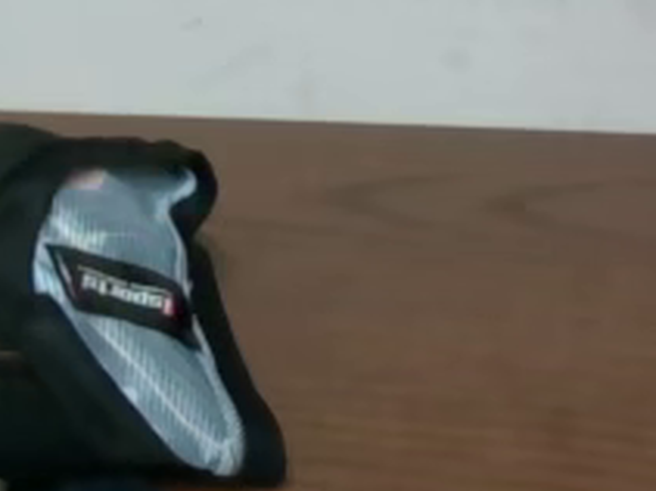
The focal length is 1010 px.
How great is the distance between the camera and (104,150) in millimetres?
383

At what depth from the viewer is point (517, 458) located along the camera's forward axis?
1.179ft

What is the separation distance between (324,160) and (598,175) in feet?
0.500

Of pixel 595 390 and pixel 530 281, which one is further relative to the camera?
pixel 530 281

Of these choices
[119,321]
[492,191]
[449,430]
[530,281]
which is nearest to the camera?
[119,321]

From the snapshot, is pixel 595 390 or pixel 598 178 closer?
pixel 595 390

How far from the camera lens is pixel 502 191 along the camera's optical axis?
544 mm

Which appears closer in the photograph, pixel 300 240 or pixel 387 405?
pixel 387 405

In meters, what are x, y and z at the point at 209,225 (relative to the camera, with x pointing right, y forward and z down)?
(-0.059, 0.506, -0.010)

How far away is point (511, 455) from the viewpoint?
14.22 inches

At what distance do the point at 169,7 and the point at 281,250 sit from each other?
0.192 metres

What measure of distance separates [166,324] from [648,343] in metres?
0.211

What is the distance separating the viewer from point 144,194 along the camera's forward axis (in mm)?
375

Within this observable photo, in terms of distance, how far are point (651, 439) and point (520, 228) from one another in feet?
0.526

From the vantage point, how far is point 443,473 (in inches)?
13.82

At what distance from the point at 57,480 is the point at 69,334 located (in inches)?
1.67

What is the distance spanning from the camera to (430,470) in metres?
0.353

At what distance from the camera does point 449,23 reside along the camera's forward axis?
58.7 cm

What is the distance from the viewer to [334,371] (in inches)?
15.87

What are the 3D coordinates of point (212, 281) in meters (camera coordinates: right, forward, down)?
(-0.049, 0.431, 0.016)

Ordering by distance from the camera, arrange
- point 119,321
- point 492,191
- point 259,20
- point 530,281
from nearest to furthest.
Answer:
1. point 119,321
2. point 530,281
3. point 492,191
4. point 259,20

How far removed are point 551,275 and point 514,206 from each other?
0.066 metres

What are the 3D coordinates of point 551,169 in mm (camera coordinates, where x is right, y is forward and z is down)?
(125, 568, -42)
